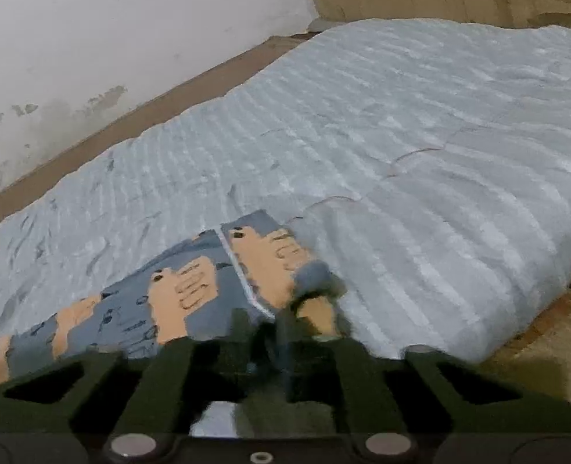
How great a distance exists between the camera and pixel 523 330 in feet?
0.61

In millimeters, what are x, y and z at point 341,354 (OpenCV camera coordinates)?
(12, 27, 93)

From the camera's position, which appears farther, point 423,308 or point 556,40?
point 556,40

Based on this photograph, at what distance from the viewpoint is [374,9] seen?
1.04m

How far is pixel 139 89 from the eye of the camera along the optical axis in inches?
55.40

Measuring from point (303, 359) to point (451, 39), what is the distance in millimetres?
481

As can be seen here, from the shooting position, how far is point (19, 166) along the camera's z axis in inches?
55.15

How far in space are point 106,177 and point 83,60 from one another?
101.8 centimetres

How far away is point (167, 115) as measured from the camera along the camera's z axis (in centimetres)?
107.8

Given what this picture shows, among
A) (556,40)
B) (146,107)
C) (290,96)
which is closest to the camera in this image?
(556,40)

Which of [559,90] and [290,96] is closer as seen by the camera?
[559,90]

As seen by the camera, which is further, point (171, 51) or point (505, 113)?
point (171, 51)

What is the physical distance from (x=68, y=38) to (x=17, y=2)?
249mm

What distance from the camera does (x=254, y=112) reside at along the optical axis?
0.53 m

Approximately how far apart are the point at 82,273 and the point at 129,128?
2.963ft

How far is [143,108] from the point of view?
1.35 metres

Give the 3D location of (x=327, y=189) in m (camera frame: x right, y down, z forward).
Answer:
(0.030, -0.031, 0.309)

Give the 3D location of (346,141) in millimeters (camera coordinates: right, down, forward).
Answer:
(52, -76, 361)

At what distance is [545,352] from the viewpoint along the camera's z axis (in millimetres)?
187

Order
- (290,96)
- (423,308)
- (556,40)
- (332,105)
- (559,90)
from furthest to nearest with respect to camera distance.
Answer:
(290,96) > (332,105) > (556,40) > (559,90) > (423,308)

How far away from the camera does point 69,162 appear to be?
1.16m

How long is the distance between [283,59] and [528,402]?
0.69 metres

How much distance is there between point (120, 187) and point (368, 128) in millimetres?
312
